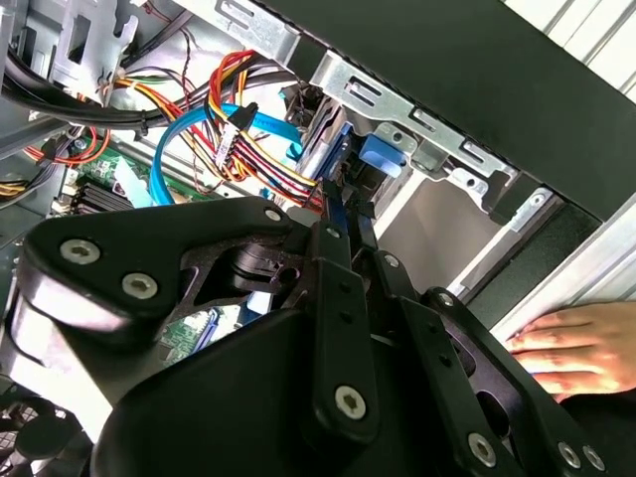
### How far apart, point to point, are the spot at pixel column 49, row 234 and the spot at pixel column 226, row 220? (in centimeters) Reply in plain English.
Roughly 3.8 cm in a straight line.

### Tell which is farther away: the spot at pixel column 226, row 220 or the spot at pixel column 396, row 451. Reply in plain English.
The spot at pixel column 226, row 220, it's more distant.

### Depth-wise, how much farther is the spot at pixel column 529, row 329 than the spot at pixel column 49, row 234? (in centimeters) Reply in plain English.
by 32.7 cm

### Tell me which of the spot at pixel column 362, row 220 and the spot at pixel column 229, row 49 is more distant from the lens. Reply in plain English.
The spot at pixel column 229, row 49 is the farther one.

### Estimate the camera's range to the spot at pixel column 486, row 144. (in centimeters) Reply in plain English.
Approximately 13.7 cm.

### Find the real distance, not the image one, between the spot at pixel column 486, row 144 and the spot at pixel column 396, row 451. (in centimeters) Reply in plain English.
Roughly 10.9 cm in a straight line.

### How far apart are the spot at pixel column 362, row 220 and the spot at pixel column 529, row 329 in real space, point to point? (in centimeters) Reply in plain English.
The distance is about 33.6 cm.

